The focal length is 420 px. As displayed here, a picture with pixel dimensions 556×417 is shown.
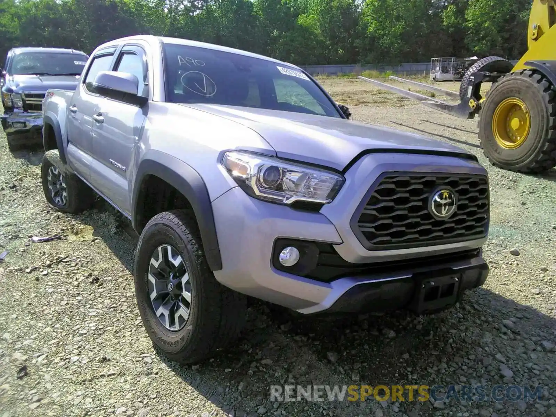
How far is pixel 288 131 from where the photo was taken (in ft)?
7.11

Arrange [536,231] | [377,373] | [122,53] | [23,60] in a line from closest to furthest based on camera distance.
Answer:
[377,373], [122,53], [536,231], [23,60]

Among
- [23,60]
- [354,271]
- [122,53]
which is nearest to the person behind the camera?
[354,271]

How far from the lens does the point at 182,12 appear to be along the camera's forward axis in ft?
191

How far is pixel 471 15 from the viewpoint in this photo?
4547 cm

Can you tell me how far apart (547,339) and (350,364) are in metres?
1.35

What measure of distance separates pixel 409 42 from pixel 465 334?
54390mm

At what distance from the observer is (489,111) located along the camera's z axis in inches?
252

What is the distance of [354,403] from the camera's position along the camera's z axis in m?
2.17

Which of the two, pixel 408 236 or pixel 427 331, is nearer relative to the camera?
pixel 408 236

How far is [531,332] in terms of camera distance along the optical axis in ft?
9.13

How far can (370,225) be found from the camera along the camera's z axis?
193 cm

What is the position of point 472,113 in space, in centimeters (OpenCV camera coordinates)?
(365, -179, 790)

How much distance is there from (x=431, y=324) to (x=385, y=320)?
31cm

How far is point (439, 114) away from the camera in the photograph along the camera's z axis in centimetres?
1183

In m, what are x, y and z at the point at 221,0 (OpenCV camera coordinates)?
(-7.72, -28.30, 57.12)

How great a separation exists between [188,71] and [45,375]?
2.16m

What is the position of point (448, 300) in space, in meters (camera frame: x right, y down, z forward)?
(0.89, 0.48, 2.20)

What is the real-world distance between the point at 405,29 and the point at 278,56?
616 inches

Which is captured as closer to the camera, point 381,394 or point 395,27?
point 381,394

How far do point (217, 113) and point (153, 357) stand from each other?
1.49m

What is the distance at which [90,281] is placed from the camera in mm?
3350

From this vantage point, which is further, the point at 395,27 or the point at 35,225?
the point at 395,27
